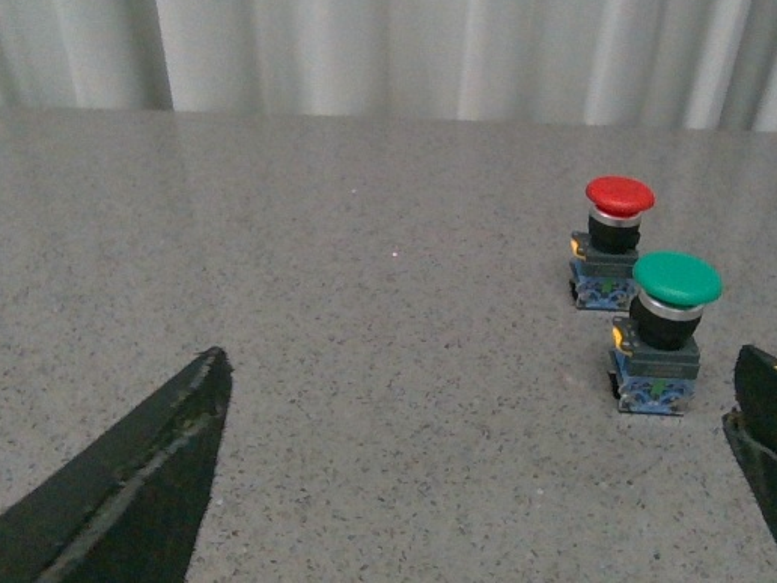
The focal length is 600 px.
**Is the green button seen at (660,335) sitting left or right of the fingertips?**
Right.

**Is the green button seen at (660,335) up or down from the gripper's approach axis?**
Down.

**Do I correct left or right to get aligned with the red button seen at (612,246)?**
Right.

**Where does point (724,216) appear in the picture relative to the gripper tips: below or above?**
Above.

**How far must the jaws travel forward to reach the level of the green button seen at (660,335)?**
Around 13.5 centimeters.

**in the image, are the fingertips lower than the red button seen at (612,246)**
Yes.

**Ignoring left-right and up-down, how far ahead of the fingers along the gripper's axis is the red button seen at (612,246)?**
Around 22.0 centimeters.

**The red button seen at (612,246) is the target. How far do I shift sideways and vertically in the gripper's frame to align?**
Right: 10.4 centimeters, down: 11.3 centimeters.

